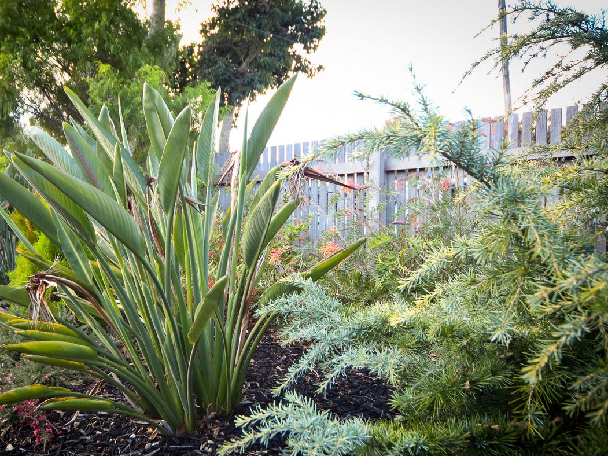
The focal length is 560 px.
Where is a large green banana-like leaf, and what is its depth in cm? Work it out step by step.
Position in the image: (94, 205)
Edges: (28, 157), (144, 246)
Size in pixels = √((144 - 28)² + (246 - 157)²) = 146 px
Actual size ≈ 52.0 cm
Distance = focal length × actual size / size in pixels = 560 × 52.0 / 146 = 199.5 cm
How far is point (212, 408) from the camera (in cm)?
260.3
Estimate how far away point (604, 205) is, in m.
1.813
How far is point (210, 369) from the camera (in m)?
2.555
